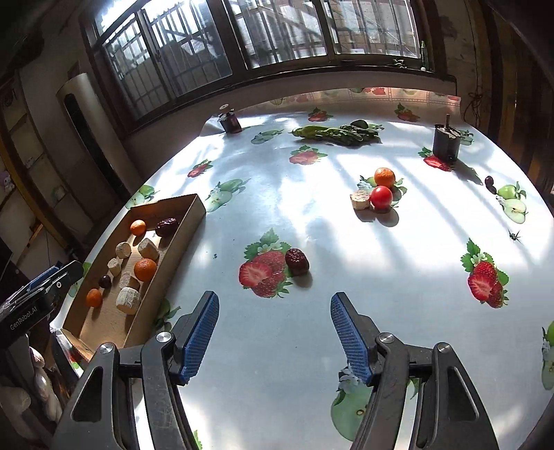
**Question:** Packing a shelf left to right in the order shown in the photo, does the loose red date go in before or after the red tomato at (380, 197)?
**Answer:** Before

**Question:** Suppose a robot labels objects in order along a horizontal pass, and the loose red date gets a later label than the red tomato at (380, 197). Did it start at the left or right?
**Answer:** Right

